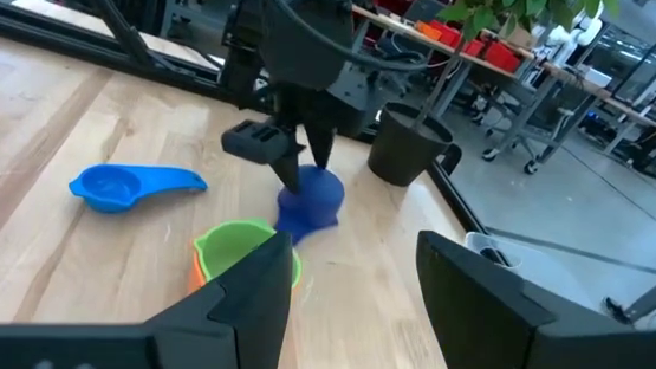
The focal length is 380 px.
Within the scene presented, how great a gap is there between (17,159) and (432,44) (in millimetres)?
3078

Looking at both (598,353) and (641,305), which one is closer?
(598,353)

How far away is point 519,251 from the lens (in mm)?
423

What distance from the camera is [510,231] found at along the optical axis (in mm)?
2550

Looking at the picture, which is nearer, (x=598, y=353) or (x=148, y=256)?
(x=598, y=353)

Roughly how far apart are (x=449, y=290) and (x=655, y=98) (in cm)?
593.6

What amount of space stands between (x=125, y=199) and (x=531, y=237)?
2779 mm

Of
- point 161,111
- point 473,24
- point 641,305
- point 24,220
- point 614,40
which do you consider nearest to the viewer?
point 24,220

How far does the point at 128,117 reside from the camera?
0.451 metres

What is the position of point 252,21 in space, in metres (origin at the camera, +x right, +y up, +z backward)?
(-0.103, 0.221, -0.516)

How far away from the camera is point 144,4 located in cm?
229.4

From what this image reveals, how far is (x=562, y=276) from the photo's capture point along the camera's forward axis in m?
0.419

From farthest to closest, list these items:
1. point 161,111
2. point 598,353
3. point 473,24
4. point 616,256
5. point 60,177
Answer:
point 616,256 > point 161,111 > point 473,24 > point 60,177 > point 598,353

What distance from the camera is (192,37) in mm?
2696

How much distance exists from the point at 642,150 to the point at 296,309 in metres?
5.883

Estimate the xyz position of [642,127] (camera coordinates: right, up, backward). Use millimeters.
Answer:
(3793, 693, -4704)

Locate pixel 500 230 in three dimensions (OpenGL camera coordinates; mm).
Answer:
(1113, -294, -2509)

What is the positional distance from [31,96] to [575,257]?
10.128ft

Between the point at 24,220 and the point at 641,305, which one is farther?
the point at 641,305

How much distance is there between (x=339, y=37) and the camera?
0.842 ft

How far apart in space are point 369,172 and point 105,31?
46.5 cm

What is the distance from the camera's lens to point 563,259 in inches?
100.45

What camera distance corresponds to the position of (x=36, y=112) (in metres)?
0.391
